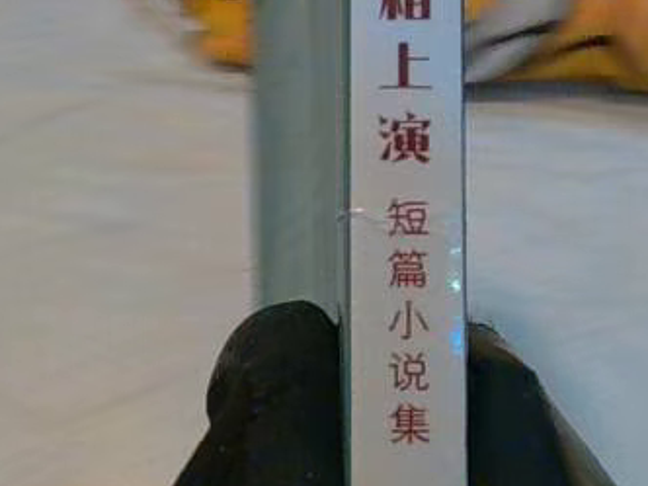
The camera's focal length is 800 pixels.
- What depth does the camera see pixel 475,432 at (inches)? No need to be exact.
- It's about 3 in away.
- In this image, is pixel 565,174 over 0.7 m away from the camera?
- No.
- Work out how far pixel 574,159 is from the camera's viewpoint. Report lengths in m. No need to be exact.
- Close to 0.43 m.
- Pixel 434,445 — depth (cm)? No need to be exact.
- Pixel 434,445 sits about 6 cm away.
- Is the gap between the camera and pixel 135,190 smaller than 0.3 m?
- No.
